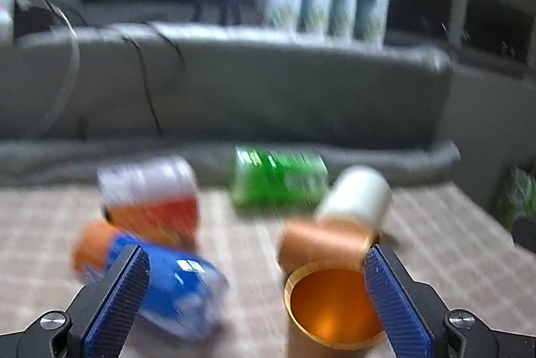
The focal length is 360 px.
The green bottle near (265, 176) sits 43 cm from the camera.
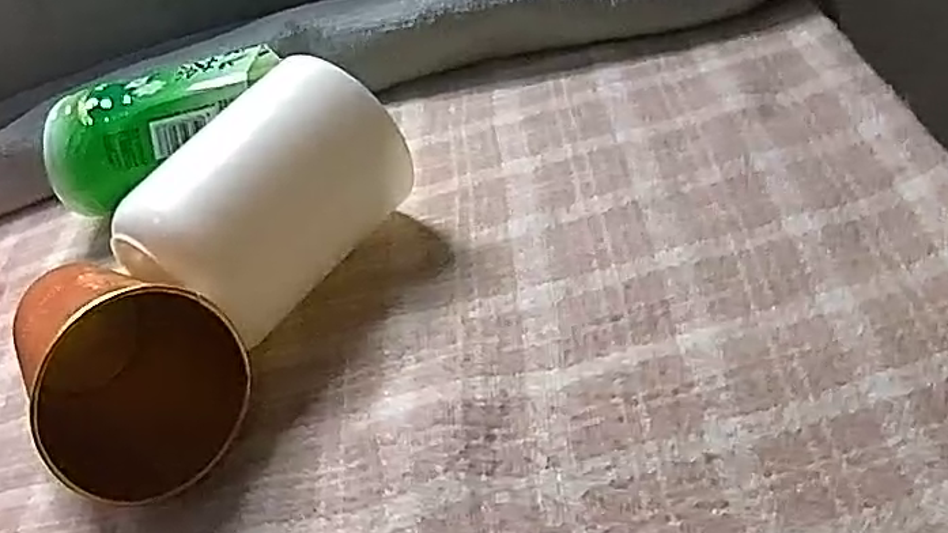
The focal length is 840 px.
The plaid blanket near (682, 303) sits 26 cm from the camera.
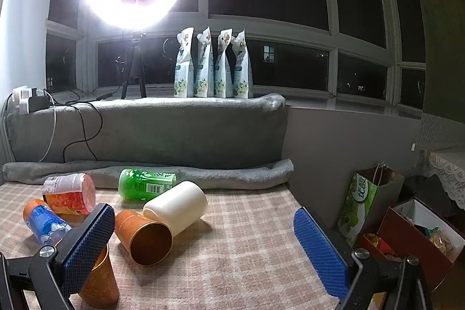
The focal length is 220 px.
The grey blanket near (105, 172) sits 48 cm from the camera.
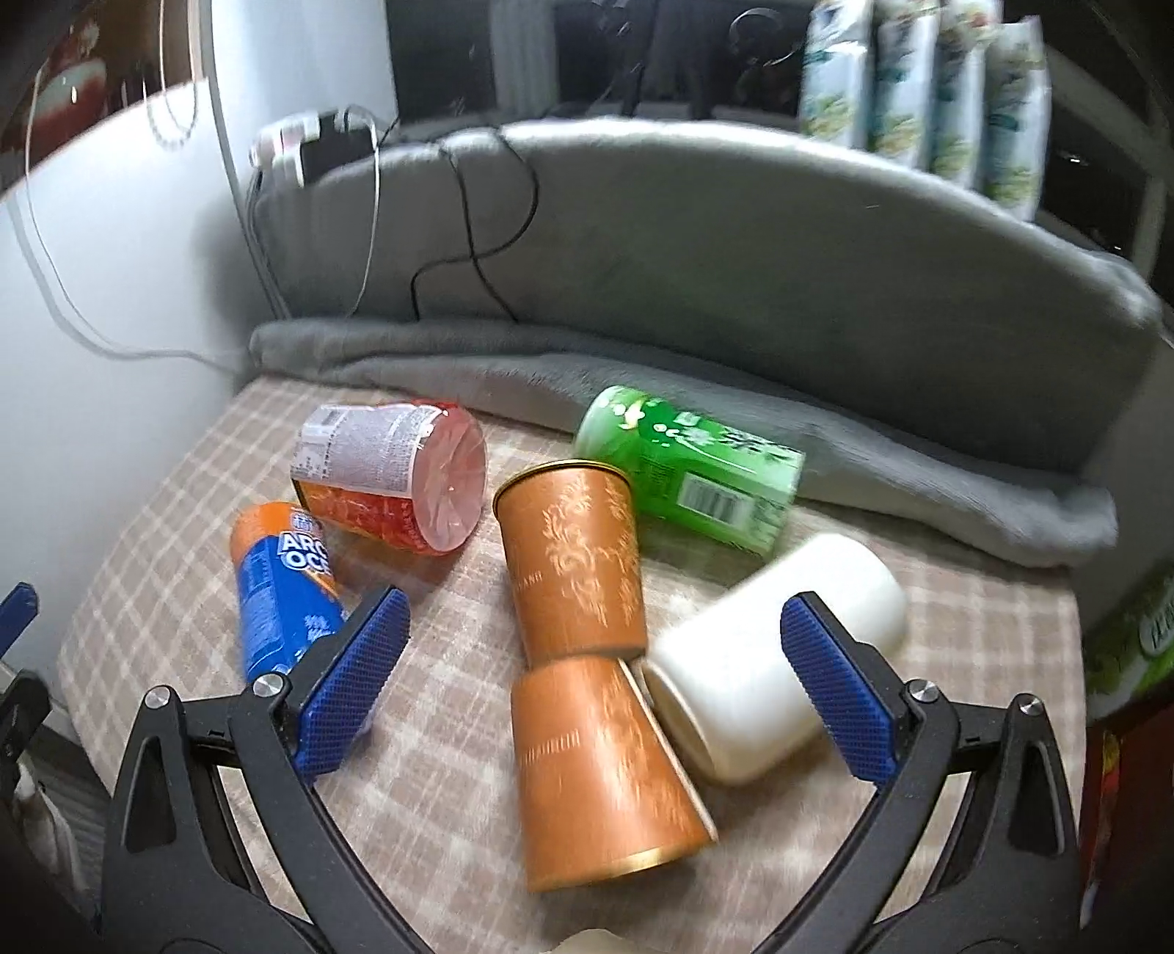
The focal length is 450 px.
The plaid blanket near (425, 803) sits 16 cm from the camera.
